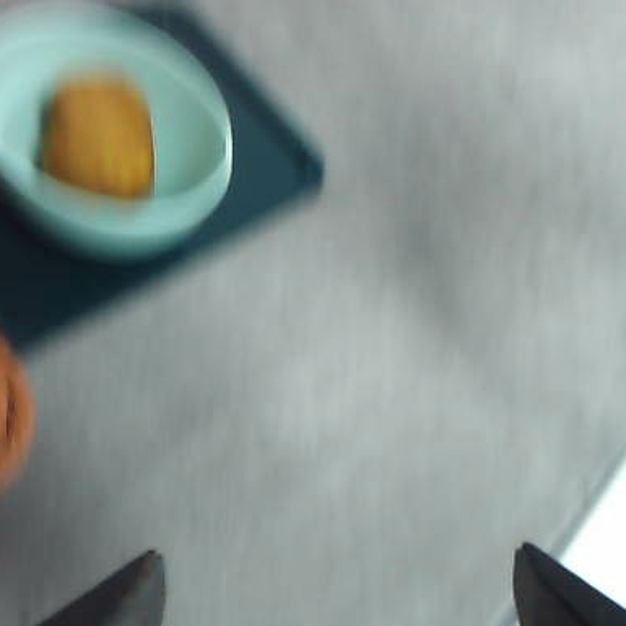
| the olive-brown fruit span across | 51 mm. |
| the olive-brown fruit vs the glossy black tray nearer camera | The olive-brown fruit. |
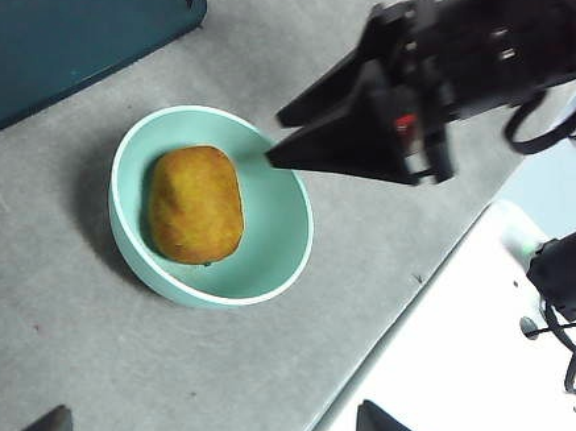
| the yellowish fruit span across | 53 mm. |
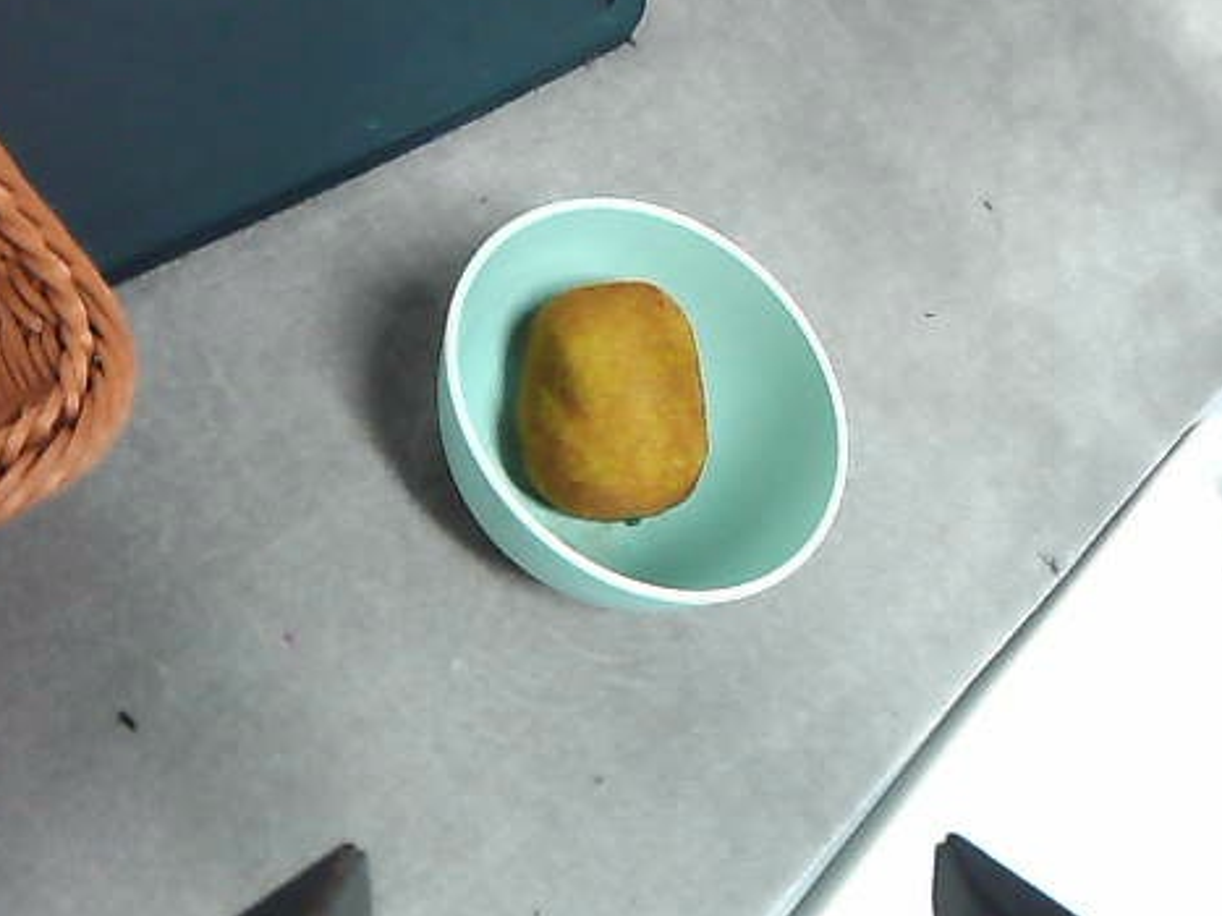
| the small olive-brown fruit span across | 54 mm. |
